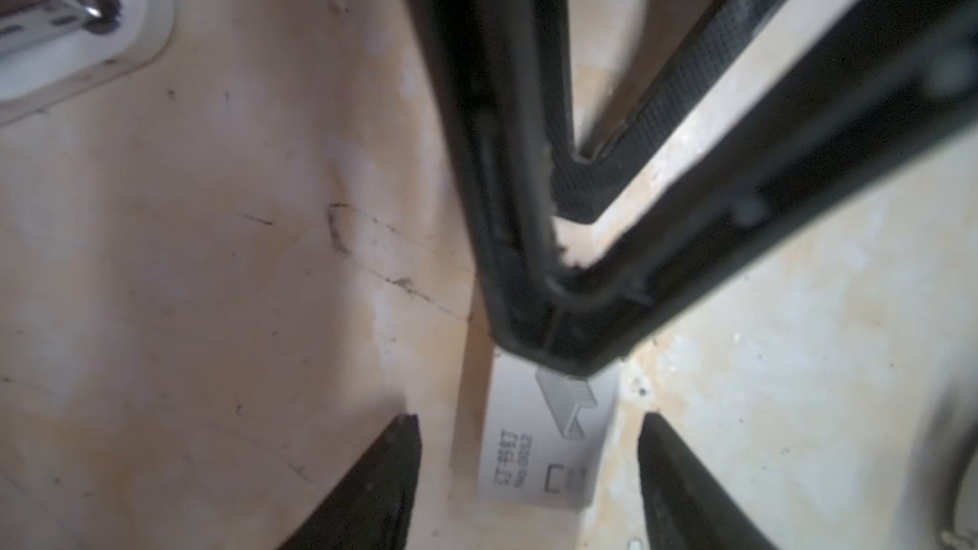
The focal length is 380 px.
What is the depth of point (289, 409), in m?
0.103
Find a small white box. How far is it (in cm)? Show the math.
Position in the image: (547, 420)
Endpoints: (483, 422), (605, 436)
Size in pixels = √((605 − 483)² + (436 − 422)²) = 123 px
True size ≈ 3.1 cm
Distance from the camera = focal length × true size / size in pixels = 380 × 3.1 / 123 = 9.6 cm
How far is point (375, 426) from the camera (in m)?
0.105
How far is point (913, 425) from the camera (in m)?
0.116
